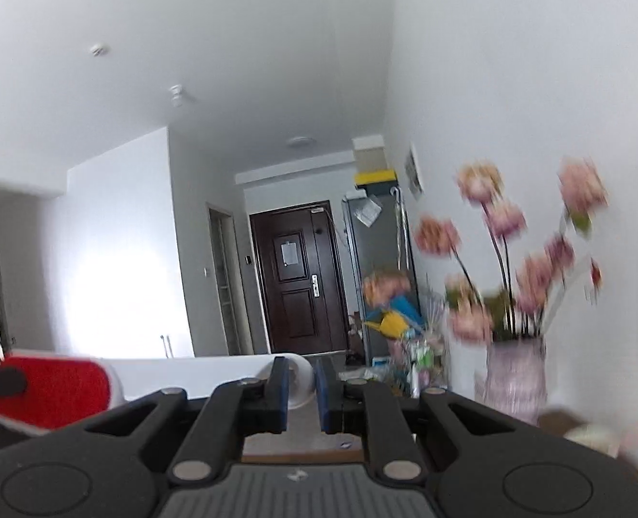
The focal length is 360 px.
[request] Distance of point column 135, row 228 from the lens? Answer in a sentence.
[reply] From the lens, point column 135, row 228 is about 116.4 inches away.
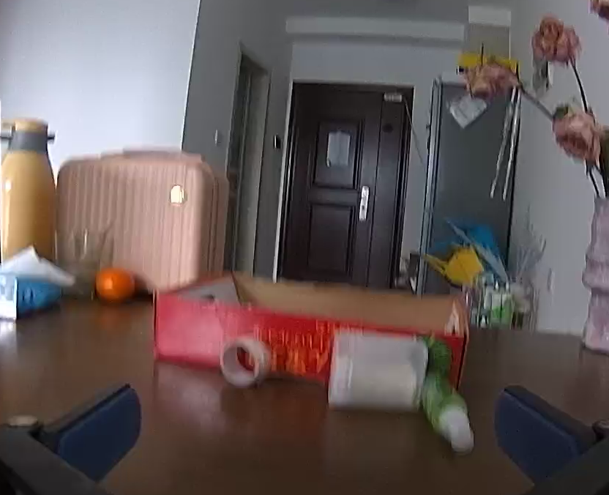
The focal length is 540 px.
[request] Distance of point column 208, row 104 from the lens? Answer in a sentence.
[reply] From the lens, point column 208, row 104 is about 137.8 inches away.
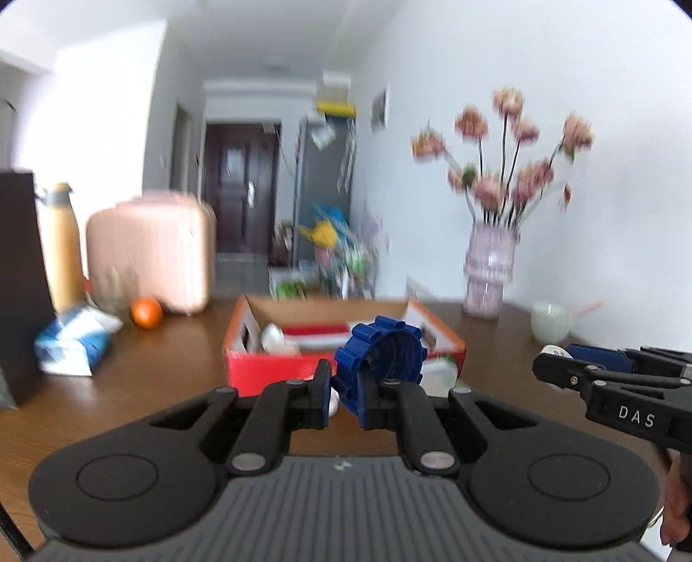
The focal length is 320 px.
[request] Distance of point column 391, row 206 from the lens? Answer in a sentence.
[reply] From the lens, point column 391, row 206 is about 82.8 inches away.
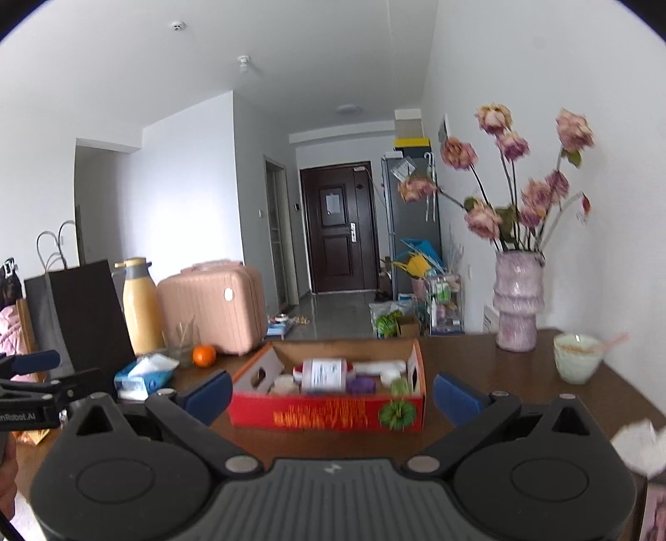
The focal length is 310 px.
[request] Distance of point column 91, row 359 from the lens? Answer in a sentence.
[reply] From the lens, point column 91, row 359 is about 20.5 inches away.
